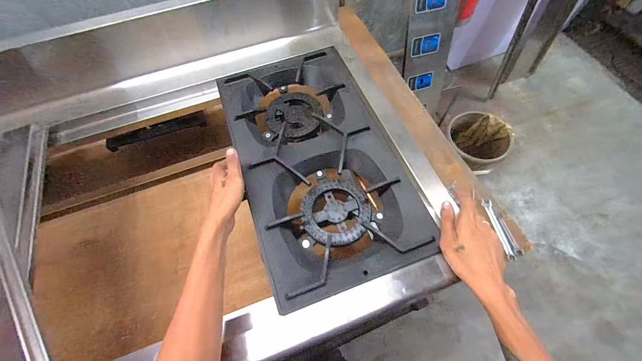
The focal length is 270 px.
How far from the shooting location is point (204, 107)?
0.992 metres

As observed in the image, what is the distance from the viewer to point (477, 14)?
1551mm

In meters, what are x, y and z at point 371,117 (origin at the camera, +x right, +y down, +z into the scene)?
(0.105, -0.131, 0.571)

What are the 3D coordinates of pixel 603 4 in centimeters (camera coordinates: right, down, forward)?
(189.2, -118.1, 182.8)

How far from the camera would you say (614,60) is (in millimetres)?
1897

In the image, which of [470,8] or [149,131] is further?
[470,8]

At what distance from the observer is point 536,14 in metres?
1.478

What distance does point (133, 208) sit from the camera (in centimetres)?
81.6

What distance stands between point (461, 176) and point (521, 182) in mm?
951

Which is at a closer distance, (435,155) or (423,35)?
(435,155)

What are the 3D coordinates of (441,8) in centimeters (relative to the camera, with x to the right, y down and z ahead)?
(43.8, -62.4, 98.7)

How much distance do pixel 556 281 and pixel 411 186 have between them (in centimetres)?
138.8

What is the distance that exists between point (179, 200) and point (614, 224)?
6.870 feet

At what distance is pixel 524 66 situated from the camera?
1.798 meters

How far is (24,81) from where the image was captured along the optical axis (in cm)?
68.4

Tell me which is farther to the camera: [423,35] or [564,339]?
[564,339]

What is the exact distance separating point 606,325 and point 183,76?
207.1cm

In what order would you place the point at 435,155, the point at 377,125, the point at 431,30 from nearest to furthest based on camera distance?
the point at 377,125
the point at 435,155
the point at 431,30

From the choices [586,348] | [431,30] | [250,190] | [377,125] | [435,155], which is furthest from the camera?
[586,348]

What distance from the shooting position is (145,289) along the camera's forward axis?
0.697 m

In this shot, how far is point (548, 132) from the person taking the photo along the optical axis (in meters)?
1.689

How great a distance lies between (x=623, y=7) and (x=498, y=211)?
2.175 m

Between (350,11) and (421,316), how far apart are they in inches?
54.83
